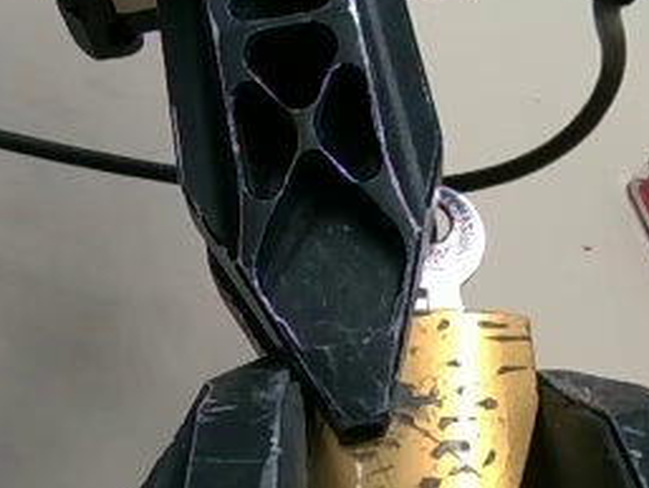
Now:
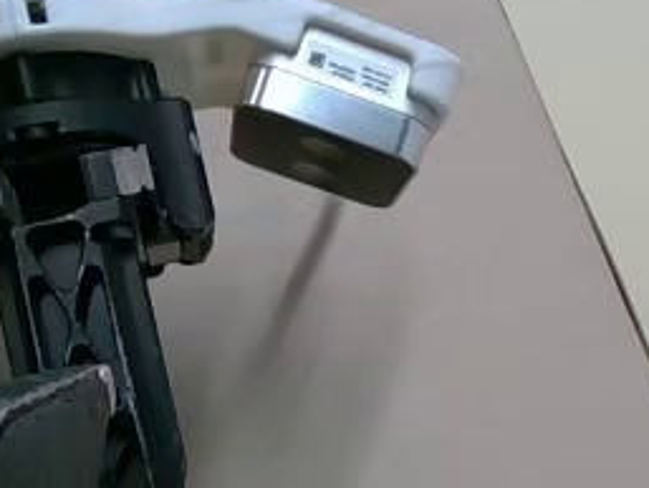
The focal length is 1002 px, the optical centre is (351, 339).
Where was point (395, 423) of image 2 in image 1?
out of view
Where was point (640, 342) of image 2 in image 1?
out of view
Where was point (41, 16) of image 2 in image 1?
moved
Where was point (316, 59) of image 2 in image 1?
moved
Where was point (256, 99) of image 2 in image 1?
moved
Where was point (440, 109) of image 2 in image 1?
moved
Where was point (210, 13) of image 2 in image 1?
moved
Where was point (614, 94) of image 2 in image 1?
hidden
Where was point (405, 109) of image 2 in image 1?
moved
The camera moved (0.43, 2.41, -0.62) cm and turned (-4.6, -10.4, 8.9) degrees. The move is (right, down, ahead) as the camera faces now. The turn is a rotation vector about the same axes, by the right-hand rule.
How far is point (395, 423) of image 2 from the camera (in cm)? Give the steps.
Match in image 1: out of view, so can't triangulate
Depth ≈ 29.2 cm
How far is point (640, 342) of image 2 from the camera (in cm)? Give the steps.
Match in image 1: out of view, so can't triangulate
Depth ≈ 34.5 cm
